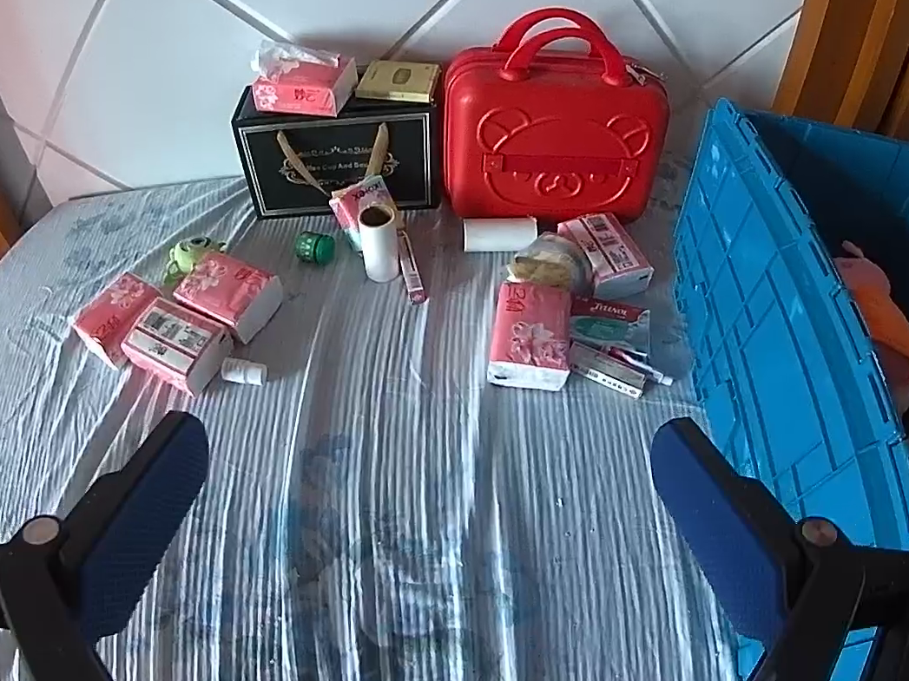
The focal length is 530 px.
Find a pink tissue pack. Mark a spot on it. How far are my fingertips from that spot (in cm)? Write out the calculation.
Where the fingertips would meet: at (423, 403), depth ≈ 13.1 cm
Pink tissue pack: at (529, 352), depth ≈ 56.3 cm
Forward = object depth - fingertip depth = 56.3 - 13.1 = 43.2 cm
Right of the fingertips ≈ 11.3 cm
Down from the fingertips ≈ 6.0 cm
Total distance = sqrt(forward^2 + right^2 + down^2) = sqrt(43.2^2 + 11.3^2 + 6.0^2) = 45.1 cm
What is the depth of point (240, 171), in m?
0.885
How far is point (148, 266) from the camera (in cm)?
73.6
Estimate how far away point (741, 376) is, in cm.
39.4
